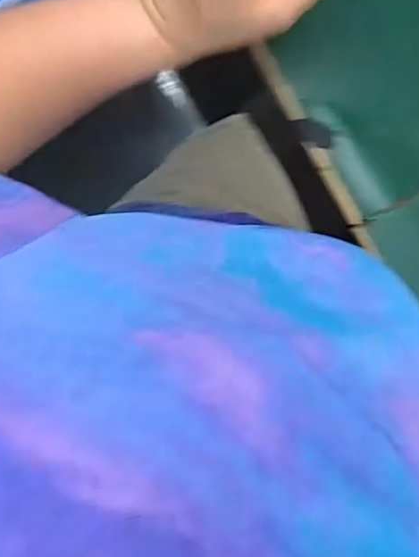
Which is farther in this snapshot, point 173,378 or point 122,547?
point 173,378

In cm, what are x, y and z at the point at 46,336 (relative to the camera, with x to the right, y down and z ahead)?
(-3.8, 1.3, 14.6)

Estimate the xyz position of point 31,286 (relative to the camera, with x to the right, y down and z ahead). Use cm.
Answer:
(-4.7, 0.1, 16.4)

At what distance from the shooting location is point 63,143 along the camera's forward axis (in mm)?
921

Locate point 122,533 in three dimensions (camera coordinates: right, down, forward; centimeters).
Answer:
(-1.5, 4.8, 12.1)

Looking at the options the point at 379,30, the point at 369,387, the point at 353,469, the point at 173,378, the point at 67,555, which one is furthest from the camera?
the point at 379,30

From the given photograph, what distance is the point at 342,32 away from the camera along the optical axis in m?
0.40

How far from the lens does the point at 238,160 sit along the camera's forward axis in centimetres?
52.0

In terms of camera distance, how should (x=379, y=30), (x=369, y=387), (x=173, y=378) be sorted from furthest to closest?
(x=379, y=30), (x=369, y=387), (x=173, y=378)

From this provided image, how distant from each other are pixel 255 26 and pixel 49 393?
0.697 feet

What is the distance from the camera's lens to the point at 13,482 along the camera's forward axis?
0.378 ft

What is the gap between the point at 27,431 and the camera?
122 mm

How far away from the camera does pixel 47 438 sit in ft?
0.41

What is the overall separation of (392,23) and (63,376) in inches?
14.90

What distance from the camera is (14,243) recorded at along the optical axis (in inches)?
7.38

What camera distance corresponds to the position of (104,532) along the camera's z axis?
0.12 meters

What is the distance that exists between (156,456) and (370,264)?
0.16 meters

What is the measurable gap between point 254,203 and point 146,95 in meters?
0.52

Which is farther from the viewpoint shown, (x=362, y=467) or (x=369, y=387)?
(x=369, y=387)

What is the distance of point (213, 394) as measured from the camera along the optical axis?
0.493 feet

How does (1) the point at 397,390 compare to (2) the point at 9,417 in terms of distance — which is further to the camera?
(1) the point at 397,390

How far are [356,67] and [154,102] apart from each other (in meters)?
0.61

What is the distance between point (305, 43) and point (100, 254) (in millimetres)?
294
